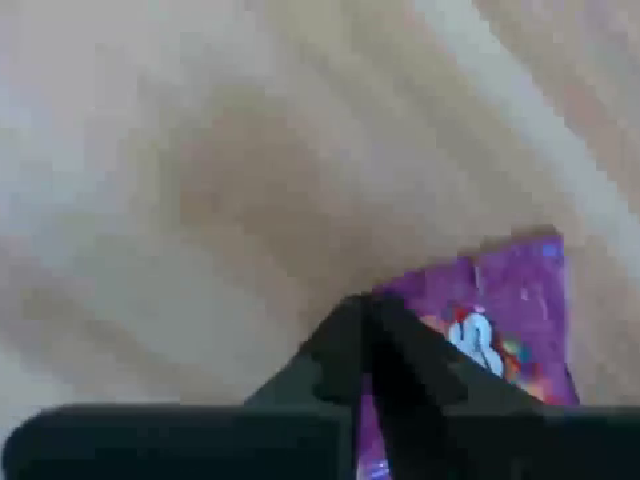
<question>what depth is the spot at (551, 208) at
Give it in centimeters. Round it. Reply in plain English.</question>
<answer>It's roughly 12 cm from the lens.</answer>
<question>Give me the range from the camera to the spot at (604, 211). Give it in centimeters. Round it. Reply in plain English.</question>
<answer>Looks like 12 cm.</answer>
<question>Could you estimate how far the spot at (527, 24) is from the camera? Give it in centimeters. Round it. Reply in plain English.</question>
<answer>Its depth is about 11 cm.</answer>
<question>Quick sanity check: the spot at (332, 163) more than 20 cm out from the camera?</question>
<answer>no</answer>
